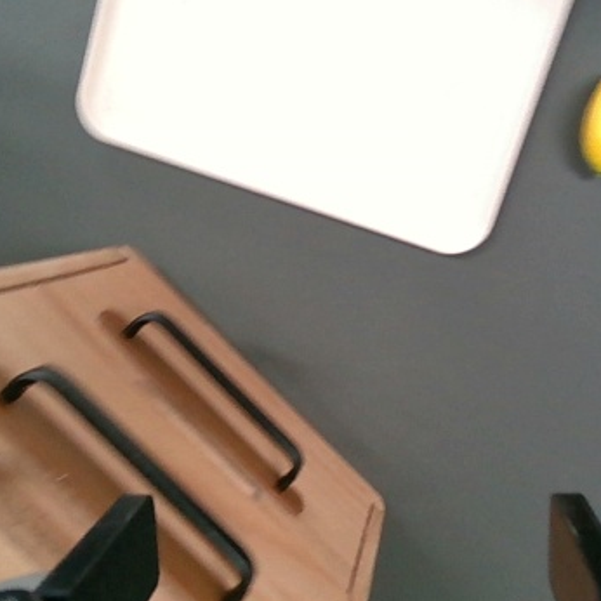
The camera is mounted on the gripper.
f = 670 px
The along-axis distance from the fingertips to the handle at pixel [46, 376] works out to 18.6 cm.
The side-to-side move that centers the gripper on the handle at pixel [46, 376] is 16.8 cm left.
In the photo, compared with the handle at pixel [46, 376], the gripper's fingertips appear lower.
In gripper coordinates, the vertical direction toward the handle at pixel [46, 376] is down.
